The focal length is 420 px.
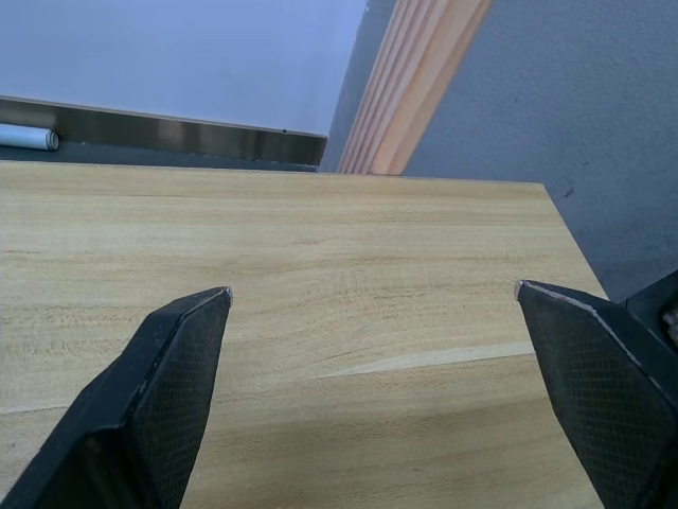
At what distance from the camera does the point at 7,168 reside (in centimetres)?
17.8

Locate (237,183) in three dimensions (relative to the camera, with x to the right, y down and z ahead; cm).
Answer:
(-5.1, -3.4, 21.0)

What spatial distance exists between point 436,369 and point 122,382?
5.57 inches

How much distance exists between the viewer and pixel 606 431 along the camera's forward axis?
72 millimetres

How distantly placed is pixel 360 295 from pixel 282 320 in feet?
0.13

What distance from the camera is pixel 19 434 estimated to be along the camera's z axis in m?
0.13

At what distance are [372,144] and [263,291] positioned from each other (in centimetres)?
10.3

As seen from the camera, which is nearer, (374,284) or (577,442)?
(577,442)

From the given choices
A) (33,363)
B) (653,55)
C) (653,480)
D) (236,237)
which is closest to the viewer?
(653,480)

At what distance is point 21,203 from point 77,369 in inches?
3.14

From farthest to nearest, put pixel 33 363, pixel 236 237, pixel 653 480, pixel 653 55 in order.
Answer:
pixel 653 55, pixel 236 237, pixel 33 363, pixel 653 480

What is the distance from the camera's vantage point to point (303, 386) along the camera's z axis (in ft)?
0.52

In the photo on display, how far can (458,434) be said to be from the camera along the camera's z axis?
0.540ft

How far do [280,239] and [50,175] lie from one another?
0.11 m

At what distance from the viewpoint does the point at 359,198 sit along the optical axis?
0.758 feet

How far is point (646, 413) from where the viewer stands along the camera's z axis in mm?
63

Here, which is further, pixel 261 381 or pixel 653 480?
pixel 261 381

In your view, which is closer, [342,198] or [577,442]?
[577,442]

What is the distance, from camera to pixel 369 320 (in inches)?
7.23

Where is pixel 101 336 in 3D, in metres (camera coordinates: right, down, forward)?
(-0.088, 0.032, 0.152)

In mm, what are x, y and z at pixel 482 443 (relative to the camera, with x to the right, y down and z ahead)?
(58, 77, 165)

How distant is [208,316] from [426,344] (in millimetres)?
120

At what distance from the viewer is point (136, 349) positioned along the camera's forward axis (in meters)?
0.07
